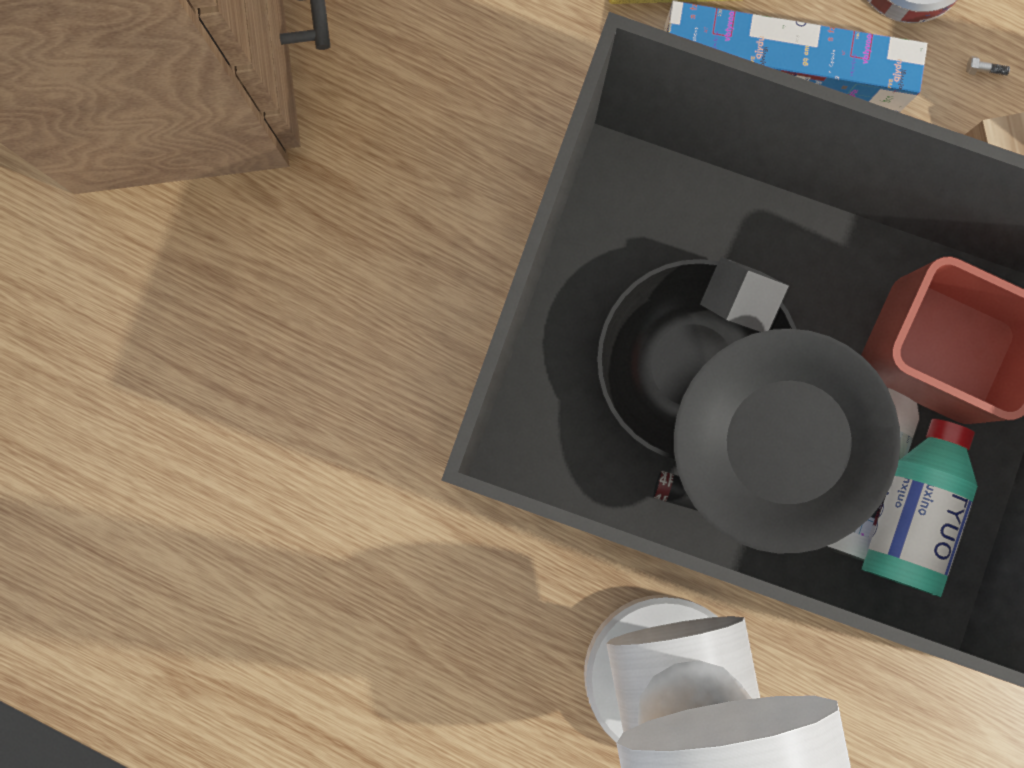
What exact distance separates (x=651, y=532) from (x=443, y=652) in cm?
17.8

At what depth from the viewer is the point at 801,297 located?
1042 millimetres

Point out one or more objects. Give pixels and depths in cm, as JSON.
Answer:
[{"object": "bin", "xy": [953, 342], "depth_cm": 99.2}, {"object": "plate", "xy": [787, 441], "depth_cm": 93.9}]

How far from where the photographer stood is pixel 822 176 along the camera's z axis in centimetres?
98.3

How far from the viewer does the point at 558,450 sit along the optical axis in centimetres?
103.2

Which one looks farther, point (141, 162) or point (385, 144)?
point (385, 144)

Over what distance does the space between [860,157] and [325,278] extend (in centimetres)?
40.0

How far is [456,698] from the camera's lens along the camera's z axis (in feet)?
3.349

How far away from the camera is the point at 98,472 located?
1033 millimetres

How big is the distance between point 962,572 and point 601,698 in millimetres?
286

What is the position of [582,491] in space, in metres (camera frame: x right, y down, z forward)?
(0.052, 0.080, 1.030)

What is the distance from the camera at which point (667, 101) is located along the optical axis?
0.940m

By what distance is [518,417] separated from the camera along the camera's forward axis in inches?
40.72

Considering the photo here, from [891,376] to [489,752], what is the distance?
39.7cm

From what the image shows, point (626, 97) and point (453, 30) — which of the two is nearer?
point (626, 97)

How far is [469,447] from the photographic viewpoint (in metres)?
0.855

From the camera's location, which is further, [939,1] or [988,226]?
[939,1]

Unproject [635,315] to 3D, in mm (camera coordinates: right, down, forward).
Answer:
(91, -51, 1021)
